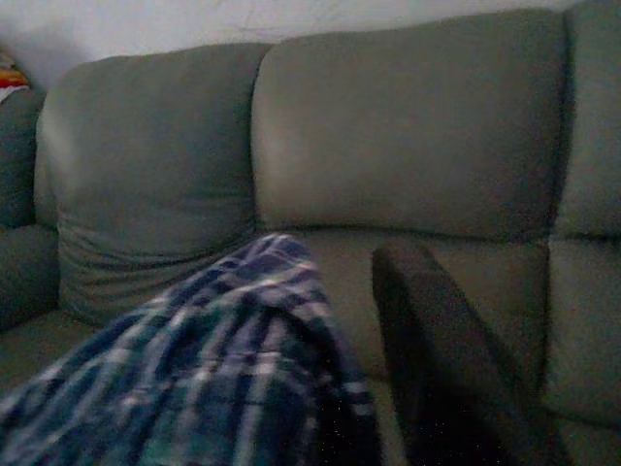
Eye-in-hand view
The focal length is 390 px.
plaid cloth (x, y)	(x=222, y=369)
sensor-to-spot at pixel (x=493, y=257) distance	63 centimeters
